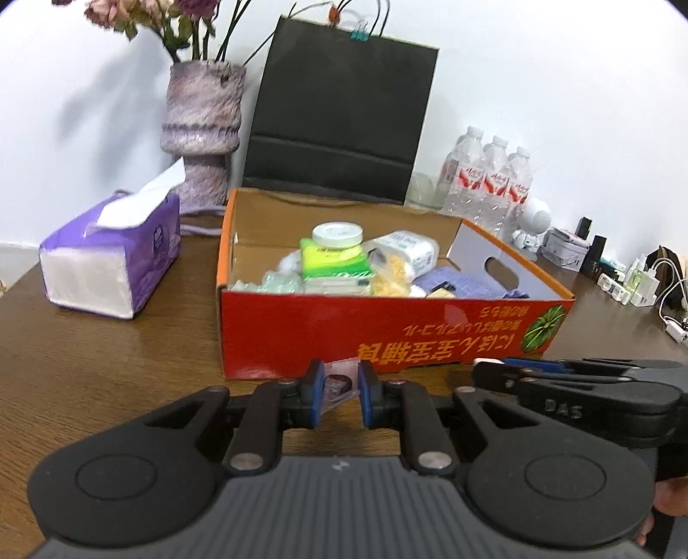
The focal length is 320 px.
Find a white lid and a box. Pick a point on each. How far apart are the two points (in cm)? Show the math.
White lid: pixel (333, 233), depth ≈ 25.2 cm
Box: pixel (271, 336), depth ≈ 18.5 cm
Offset in the image plane ≈ 8.0 cm
Depth offset = 25.2 - 18.5 = 6.7 cm
Distance = √(offset in the image plane² + depth offset²) = √(8.0² + 6.7²) = 10.4 cm
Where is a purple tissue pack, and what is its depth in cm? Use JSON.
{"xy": [96, 268], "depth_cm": 19.4}
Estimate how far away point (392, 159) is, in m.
0.458
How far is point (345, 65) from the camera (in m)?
0.390
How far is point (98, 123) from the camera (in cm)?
44.2
